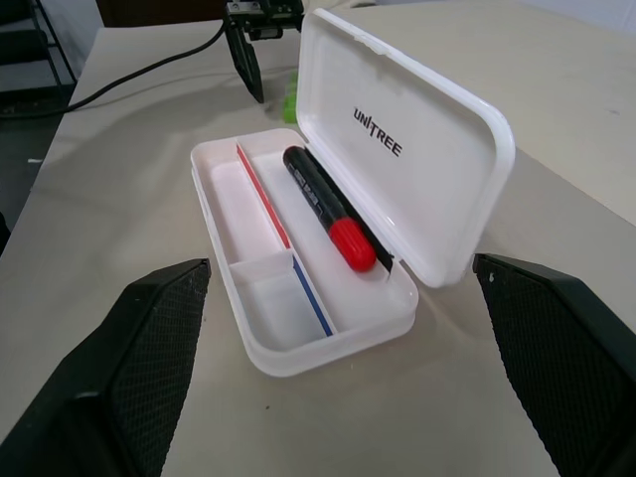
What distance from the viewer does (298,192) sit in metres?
0.289

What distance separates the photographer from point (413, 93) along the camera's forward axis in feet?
0.576

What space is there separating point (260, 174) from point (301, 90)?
0.070m

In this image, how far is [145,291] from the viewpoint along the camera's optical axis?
71 millimetres

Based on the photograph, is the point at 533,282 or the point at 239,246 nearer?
the point at 533,282

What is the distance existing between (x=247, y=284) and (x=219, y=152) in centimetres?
13.7

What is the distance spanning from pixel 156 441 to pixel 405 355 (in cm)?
14.4

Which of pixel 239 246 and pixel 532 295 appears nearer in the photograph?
pixel 532 295

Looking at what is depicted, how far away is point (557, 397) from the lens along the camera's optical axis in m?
0.069

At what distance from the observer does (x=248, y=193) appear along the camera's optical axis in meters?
0.287

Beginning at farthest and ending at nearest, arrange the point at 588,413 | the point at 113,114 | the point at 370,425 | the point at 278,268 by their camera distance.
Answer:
the point at 113,114 > the point at 278,268 > the point at 370,425 > the point at 588,413

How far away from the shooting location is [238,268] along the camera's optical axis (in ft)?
0.731

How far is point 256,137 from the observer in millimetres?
322

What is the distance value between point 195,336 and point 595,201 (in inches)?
12.32

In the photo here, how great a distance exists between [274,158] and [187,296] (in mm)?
249

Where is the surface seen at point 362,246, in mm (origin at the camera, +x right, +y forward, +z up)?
(29, 226, -5)

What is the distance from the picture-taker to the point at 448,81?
15.2 centimetres

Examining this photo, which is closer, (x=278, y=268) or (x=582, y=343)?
(x=582, y=343)

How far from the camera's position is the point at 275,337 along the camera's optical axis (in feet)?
0.659

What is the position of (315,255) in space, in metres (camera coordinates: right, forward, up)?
(0.002, 0.241, -0.010)

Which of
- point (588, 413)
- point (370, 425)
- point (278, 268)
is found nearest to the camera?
point (588, 413)

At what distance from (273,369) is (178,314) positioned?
11.4 cm

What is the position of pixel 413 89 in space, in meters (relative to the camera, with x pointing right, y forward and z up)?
(0.046, 0.175, 0.067)
